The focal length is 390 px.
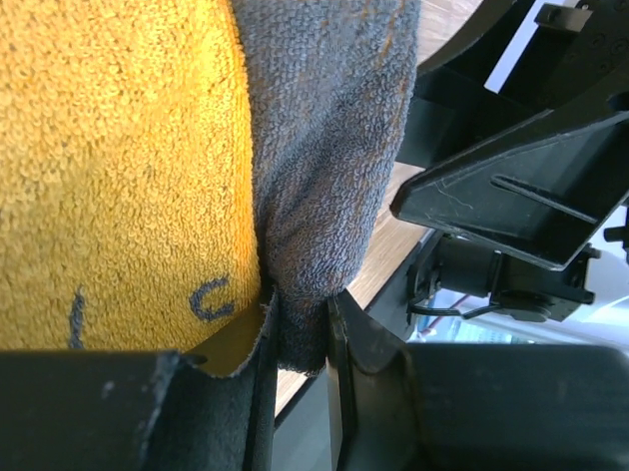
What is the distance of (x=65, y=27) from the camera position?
0.07 metres

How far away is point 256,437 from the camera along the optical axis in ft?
0.20

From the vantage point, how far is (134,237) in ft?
0.28

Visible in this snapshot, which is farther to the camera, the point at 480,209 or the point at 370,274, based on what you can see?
the point at 370,274

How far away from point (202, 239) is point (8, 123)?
0.04 meters

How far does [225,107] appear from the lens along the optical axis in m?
0.09

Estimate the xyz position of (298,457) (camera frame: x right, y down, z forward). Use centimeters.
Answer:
(-1.0, 13.1, 22.9)

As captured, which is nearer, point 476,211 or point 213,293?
point 213,293

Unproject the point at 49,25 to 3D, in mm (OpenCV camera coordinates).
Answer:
(-44, -35, 65)

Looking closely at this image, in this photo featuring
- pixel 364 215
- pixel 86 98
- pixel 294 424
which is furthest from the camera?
pixel 294 424

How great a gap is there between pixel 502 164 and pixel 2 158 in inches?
5.50

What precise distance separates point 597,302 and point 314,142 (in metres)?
0.37

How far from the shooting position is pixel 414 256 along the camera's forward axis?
39.4cm

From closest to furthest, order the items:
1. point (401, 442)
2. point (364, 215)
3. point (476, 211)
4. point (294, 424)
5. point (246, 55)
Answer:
point (401, 442) → point (246, 55) → point (364, 215) → point (476, 211) → point (294, 424)

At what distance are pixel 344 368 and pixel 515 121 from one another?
0.17 meters

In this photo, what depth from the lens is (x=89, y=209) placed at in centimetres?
7.8

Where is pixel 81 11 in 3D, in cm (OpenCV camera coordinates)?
(-4.0, -3.9, 6.8)

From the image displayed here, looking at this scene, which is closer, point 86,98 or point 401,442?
point 401,442

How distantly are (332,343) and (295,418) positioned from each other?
15.6 cm

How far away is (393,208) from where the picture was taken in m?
0.14

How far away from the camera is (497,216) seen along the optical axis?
0.501ft

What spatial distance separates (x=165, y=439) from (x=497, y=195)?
0.473 feet

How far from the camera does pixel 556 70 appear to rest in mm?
177
